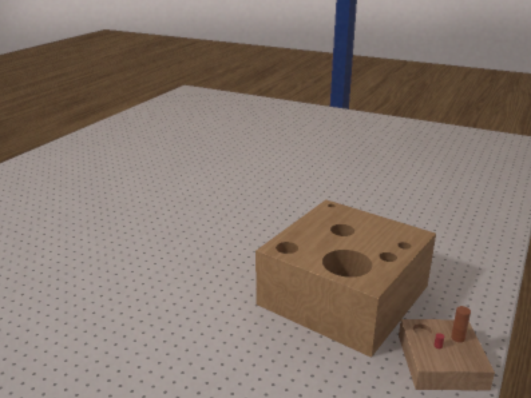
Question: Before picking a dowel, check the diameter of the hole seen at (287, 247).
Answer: ~1 inch

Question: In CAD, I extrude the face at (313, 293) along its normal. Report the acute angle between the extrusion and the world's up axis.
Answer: ~90°

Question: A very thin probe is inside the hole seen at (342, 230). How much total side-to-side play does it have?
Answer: ~1 inch

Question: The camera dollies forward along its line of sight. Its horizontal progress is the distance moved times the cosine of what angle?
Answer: ~27°

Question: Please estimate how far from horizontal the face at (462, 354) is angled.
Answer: ~0°

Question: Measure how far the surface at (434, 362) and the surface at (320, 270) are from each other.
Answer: ~5 inches

